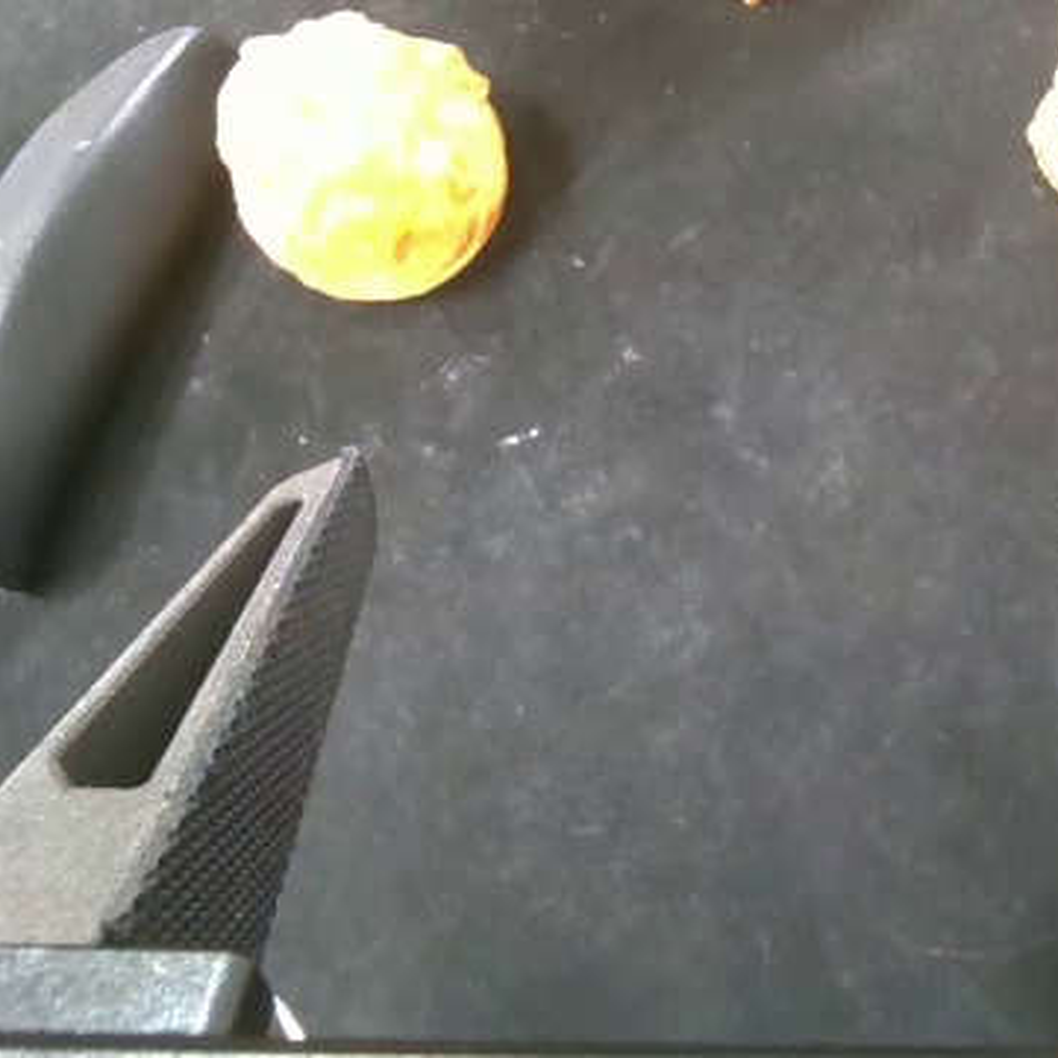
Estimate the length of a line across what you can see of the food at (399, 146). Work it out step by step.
Real span ≈ 7.2 cm
Edge pixels: (236, 196), (495, 117)
Apparent span = √((495 - 236)² + (196 - 117)²) = 271 px
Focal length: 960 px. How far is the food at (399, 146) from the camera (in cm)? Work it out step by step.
Depth = focal length × real span / apparent span = 960 × 7.2 / 271 = 25.5 cm
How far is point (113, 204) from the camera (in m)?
0.28
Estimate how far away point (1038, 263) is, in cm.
23.7
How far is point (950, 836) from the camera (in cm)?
19.4
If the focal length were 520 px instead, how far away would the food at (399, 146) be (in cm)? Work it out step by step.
Depth = focal length × real span / apparent span = 520 × 7.2 / 271 = 13.8 cm
